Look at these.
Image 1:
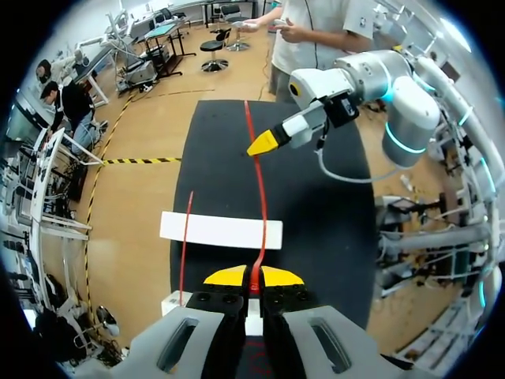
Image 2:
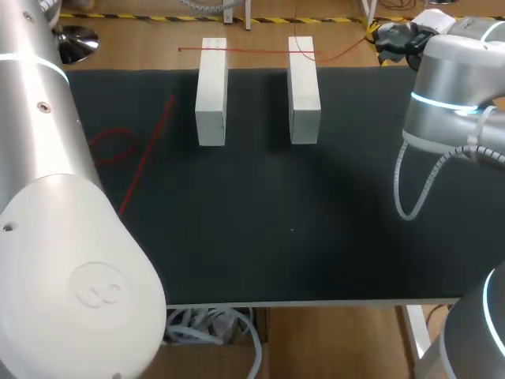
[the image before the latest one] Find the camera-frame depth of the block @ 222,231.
13.7 inches
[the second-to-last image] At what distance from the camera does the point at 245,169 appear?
19.9 inches
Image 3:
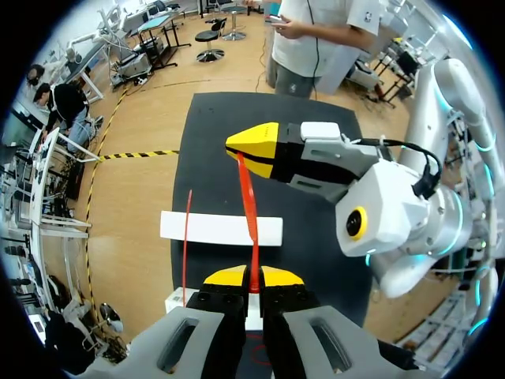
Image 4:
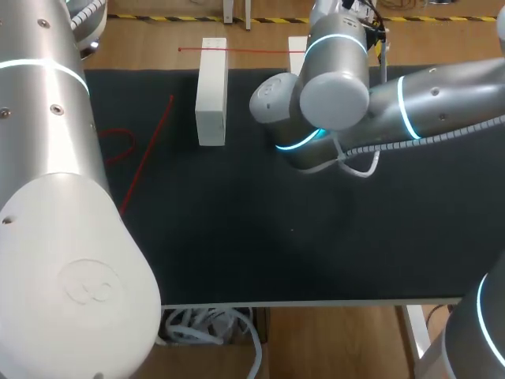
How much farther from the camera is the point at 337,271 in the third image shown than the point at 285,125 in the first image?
9.6 inches
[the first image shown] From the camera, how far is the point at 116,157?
50.6 inches
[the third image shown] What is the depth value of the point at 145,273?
41.8 inches
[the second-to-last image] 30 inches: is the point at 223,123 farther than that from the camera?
Nope
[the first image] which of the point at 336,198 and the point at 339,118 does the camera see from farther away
The point at 336,198
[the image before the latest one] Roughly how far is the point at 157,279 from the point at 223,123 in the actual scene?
50.6 inches
